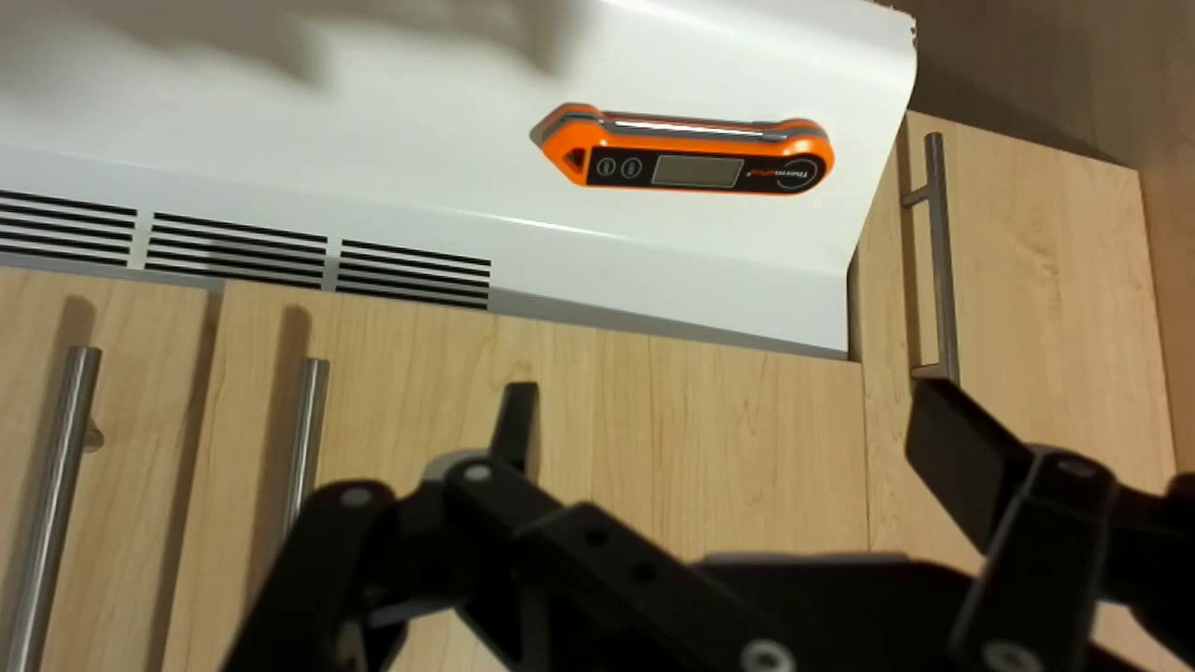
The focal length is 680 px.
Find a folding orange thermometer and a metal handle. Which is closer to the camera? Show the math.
Folding orange thermometer: pixel (611, 147), depth ≈ 34.1 cm
Metal handle: pixel (72, 412), depth ≈ 28.6 cm
Compare the depths: 28.6 < 34.1
Closer to the camera: metal handle
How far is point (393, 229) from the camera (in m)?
0.385
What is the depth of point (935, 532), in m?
0.459
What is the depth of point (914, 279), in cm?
49.3
